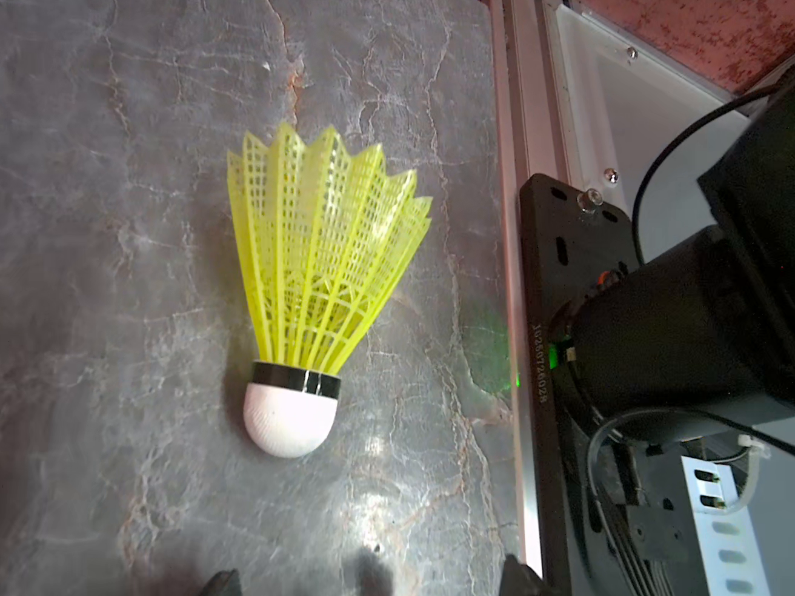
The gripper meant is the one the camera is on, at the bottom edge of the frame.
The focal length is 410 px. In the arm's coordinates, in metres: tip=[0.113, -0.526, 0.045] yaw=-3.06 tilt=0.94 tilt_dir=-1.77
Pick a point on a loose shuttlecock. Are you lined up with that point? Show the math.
Loose shuttlecock: pixel (325, 261)
Going straight down, the gripper lands at: (334, 579)
Offset right in the image ≈ -0.017 m
Offset up in the image ≈ 0.074 m
Image right, in the arm's axes = (cos(yaw), sin(yaw)) = (cos(-3.06), sin(-3.06)) = (-0.997, -0.082)
Image up, in the arm's axes = (-sin(yaw), cos(yaw)) = (0.082, -0.997)
Move = offset right × image right + offset up × image up = -0.017 × (-0.997, -0.082) + 0.074 × (0.082, -0.997) = (0.023, -0.072) m
New position = tip + move = (0.113, -0.526) + (0.023, -0.072) = (0.136, -0.598) m
Length of the move = √(0.023² + (-0.072)²) = 0.076 m
Lined up (within 0.02 m)? 0.076 ≥ 0.02, so no
